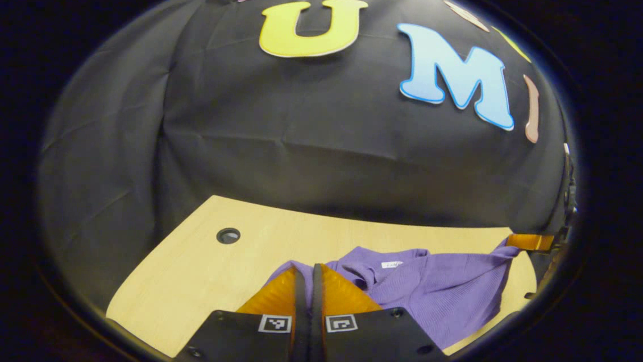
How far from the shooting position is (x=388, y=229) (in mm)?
444

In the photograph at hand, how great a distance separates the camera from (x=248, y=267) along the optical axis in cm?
29.1

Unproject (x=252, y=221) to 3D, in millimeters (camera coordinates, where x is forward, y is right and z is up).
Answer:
(425, -174, -115)

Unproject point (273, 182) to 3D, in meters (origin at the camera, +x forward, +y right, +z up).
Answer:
(0.559, -0.151, -0.005)

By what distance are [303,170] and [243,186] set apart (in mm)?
239

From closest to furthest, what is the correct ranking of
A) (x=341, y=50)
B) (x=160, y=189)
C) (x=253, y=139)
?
(x=341, y=50)
(x=253, y=139)
(x=160, y=189)

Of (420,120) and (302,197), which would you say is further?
(302,197)

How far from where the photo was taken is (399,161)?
1.497ft

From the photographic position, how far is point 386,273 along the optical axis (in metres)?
0.28

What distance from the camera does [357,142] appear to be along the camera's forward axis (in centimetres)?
46.1

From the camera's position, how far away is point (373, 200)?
1.693 feet

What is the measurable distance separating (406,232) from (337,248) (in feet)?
0.67

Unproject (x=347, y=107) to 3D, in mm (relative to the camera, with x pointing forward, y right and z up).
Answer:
(435, 71, 217)

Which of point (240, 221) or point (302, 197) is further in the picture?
point (302, 197)

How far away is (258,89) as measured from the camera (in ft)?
1.48

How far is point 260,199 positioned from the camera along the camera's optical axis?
0.60m

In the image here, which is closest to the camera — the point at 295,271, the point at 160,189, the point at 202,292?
the point at 295,271

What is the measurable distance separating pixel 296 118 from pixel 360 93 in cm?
19.0

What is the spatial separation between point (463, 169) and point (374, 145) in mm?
293

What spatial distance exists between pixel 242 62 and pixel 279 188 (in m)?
0.50

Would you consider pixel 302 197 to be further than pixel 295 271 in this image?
Yes

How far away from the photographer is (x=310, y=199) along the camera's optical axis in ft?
1.82

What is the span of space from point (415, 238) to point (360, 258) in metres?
0.19
